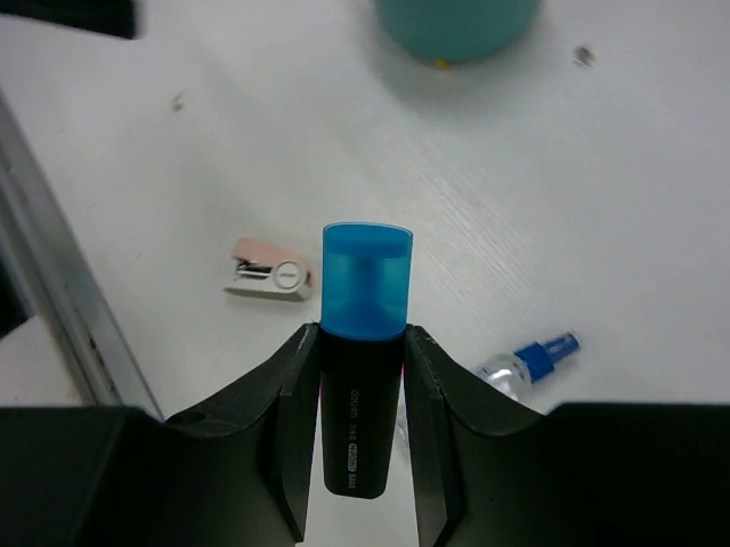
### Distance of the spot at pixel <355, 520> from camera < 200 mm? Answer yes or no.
No

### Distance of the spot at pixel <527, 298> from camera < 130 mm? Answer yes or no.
No

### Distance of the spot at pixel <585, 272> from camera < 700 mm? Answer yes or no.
Yes

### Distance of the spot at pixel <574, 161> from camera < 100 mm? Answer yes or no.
No

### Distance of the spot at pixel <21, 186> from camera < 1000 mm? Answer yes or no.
Yes

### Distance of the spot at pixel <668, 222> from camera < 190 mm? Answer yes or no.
No

